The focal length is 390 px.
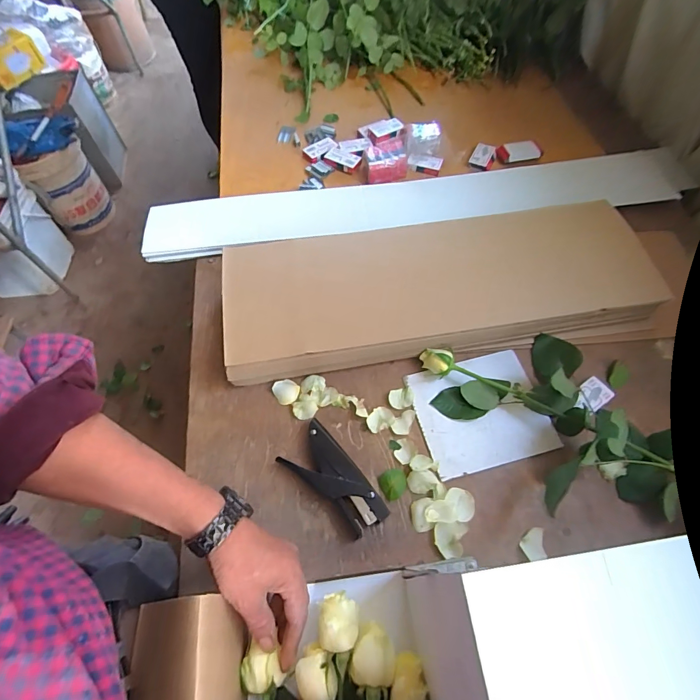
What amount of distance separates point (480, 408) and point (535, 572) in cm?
27.6

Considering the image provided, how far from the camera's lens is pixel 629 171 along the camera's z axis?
77.0 cm

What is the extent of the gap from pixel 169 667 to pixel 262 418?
0.30m

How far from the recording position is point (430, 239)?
63.1cm

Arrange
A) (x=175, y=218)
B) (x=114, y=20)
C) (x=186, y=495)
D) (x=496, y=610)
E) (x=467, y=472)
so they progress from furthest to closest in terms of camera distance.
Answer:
(x=114, y=20), (x=175, y=218), (x=467, y=472), (x=186, y=495), (x=496, y=610)

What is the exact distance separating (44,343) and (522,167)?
83.1cm

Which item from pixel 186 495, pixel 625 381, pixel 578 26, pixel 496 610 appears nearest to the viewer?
pixel 496 610

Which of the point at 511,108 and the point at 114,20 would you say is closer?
the point at 511,108

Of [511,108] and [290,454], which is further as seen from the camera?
[511,108]

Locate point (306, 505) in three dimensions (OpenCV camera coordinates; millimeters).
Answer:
(-55, 196, 498)

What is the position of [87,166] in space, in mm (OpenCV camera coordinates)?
(-1015, -711, 1524)

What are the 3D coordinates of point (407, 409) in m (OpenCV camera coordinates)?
(0.080, 0.083, 0.551)

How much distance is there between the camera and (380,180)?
760 mm

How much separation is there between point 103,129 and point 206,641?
2025mm

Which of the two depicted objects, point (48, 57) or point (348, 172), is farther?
point (48, 57)

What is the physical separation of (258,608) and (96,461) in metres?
0.19

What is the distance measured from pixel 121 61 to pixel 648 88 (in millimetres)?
2443

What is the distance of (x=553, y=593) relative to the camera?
0.28m

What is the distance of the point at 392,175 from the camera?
766 mm

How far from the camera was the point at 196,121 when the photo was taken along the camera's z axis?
1868 mm

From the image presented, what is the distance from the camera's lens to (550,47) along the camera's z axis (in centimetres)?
95.4

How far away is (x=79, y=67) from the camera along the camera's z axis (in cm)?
168.3

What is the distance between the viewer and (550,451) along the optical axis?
0.52 m
